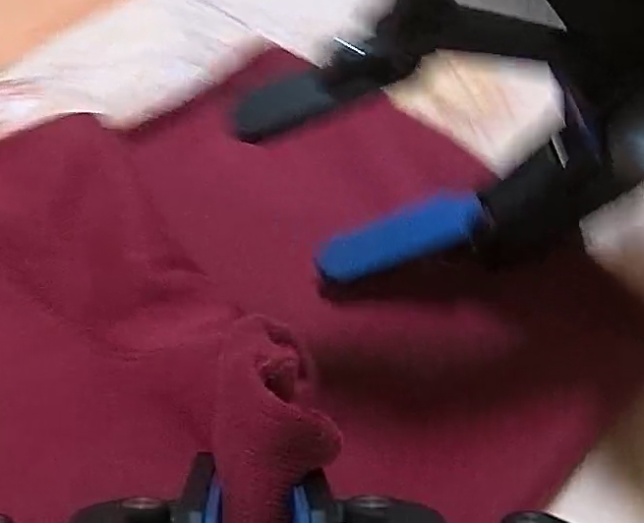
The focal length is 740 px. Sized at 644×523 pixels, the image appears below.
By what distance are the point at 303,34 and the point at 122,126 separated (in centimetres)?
17.3

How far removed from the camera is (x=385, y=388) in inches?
10.14

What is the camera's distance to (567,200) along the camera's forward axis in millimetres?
236

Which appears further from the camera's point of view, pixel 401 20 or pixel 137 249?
pixel 137 249

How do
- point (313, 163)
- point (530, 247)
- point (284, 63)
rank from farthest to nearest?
1. point (284, 63)
2. point (313, 163)
3. point (530, 247)

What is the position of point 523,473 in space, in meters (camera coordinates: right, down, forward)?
(0.070, 0.072, 0.240)

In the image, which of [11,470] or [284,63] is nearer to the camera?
[11,470]

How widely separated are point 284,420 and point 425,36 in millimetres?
102

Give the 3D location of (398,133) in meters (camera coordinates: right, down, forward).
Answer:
(0.035, -0.059, 0.332)

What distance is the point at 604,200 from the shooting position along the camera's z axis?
237 mm

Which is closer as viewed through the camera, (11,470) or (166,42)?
(11,470)

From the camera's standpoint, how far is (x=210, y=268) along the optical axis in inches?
11.04

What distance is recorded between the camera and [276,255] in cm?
28.7

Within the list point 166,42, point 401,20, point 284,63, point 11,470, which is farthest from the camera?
point 166,42

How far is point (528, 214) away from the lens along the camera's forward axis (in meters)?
0.239

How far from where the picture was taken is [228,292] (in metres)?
0.272

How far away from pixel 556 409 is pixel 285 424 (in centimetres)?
16.5

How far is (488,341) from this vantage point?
27.3 cm

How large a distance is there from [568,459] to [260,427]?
6.27 inches

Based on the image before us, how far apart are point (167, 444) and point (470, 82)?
0.315 m

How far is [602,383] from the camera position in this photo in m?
0.266

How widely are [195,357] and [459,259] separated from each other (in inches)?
4.42

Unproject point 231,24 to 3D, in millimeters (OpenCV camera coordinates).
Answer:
(-58, -159, 471)
